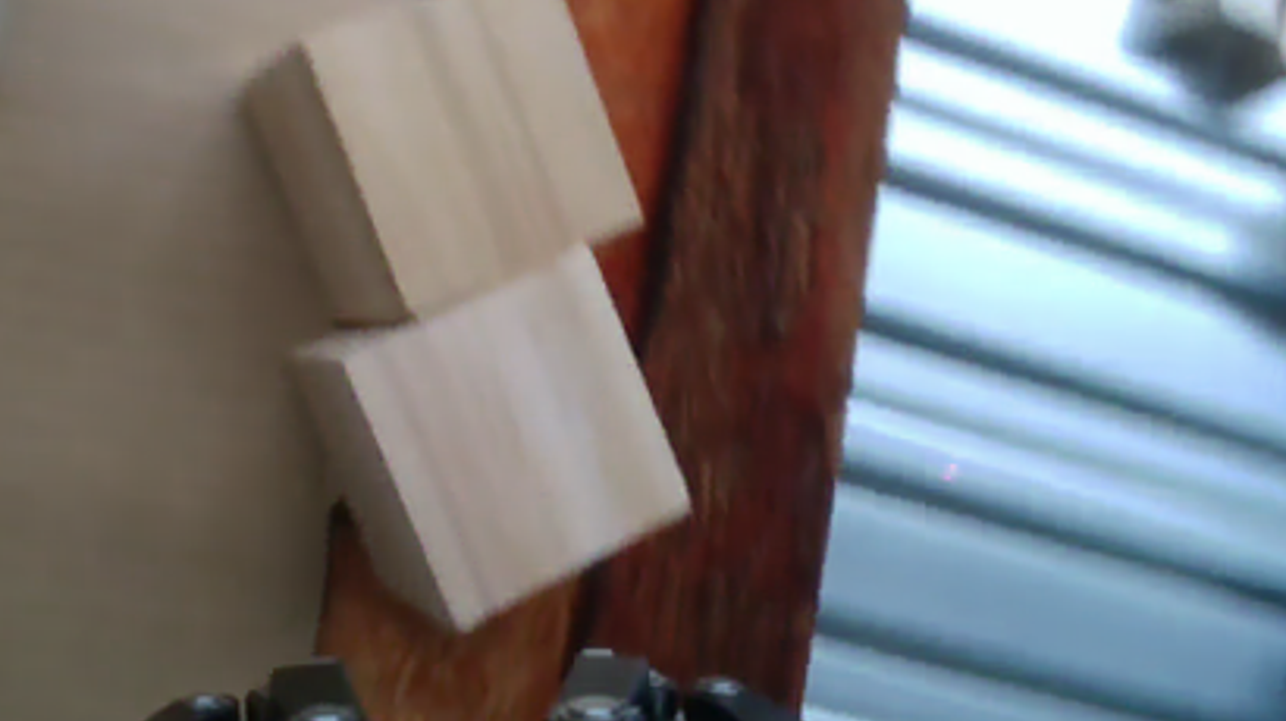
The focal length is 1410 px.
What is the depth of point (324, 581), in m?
0.34
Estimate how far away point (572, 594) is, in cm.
35.7
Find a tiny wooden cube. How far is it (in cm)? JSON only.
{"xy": [484, 412], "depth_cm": 29.0}
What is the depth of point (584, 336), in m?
0.30
